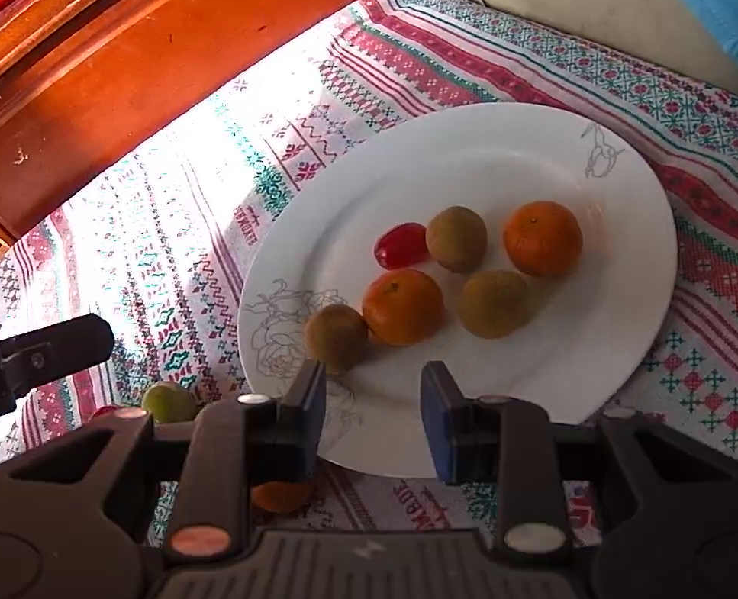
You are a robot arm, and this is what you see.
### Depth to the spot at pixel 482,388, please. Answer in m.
0.212 metres

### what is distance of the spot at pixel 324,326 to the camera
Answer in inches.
9.1 inches

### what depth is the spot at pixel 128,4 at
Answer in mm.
355 millimetres

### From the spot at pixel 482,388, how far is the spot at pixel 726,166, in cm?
14.8 centimetres

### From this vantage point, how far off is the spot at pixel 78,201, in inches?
16.3 inches

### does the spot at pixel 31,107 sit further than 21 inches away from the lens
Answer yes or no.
no

